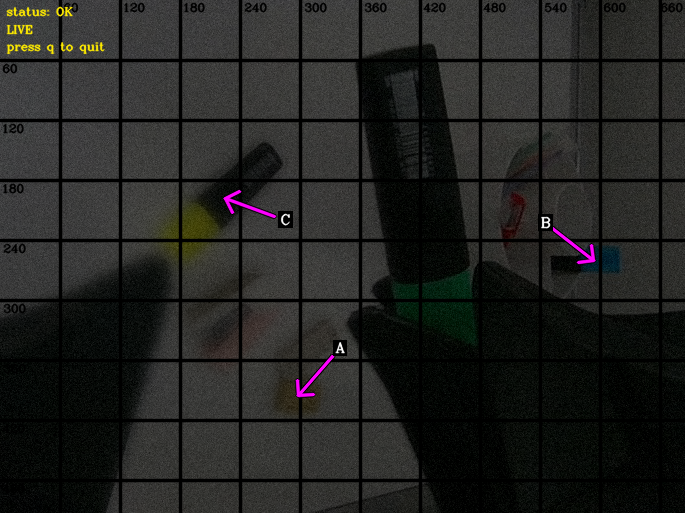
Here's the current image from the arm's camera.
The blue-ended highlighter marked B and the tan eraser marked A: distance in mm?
292
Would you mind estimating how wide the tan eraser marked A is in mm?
23
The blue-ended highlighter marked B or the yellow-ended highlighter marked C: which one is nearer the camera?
yellow-ended highlighter
